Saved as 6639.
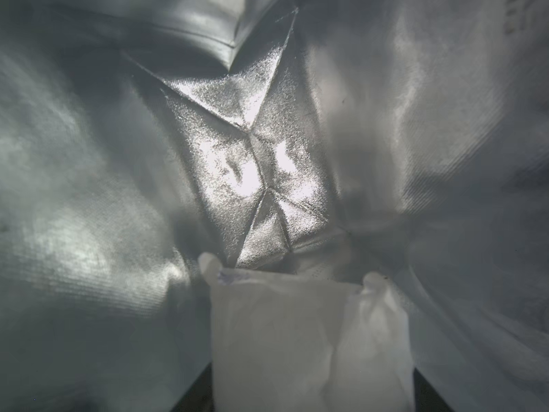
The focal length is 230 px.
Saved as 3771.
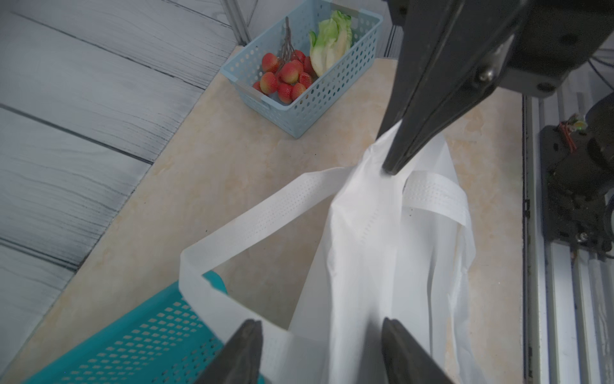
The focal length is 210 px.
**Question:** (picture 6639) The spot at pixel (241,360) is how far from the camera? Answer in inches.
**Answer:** Around 2.5in

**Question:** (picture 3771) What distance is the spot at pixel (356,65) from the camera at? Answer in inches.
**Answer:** Around 17.6in

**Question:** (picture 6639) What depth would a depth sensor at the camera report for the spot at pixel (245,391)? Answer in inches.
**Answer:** Around 2.4in

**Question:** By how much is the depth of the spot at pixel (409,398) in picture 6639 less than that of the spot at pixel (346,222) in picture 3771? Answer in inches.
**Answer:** 1.9in

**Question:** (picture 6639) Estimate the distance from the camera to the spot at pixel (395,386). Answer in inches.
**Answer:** Around 2.3in

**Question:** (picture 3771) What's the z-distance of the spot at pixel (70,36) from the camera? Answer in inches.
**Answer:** Around 13.7in

